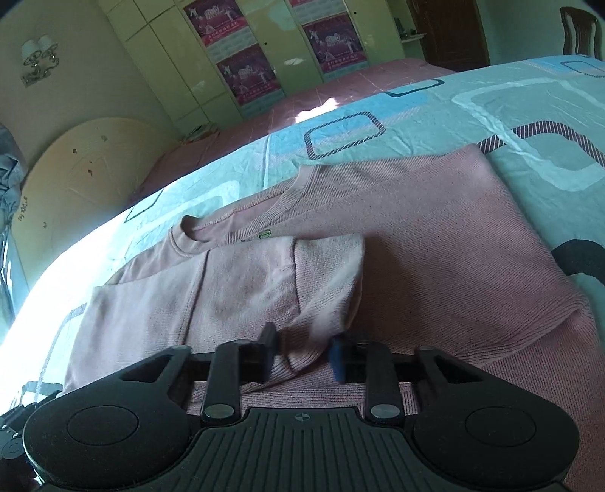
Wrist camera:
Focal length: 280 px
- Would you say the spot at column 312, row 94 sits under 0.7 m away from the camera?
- no
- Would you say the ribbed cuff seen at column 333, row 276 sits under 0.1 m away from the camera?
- no
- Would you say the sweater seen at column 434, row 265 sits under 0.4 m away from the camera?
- yes
